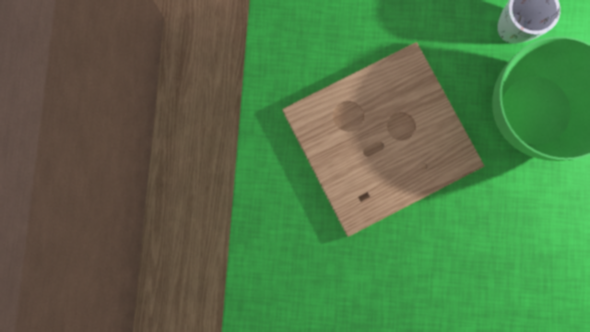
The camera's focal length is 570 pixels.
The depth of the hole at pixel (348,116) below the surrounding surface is 0.7 centimeters.
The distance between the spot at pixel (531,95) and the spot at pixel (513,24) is 10.8 centimeters.
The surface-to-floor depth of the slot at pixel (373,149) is 0.8 centimeters.
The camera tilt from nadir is 6°.
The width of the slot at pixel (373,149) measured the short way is 1.3 centimeters.
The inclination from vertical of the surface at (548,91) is 90°.
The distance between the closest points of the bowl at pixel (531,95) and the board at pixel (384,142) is 3.8 centimeters.
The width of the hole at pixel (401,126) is 3.8 centimeters.
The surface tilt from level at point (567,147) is 61°.
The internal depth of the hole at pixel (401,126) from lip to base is 1.1 centimeters.
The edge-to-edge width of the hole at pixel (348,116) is 4.1 centimeters.
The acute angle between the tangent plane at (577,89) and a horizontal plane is 56°.
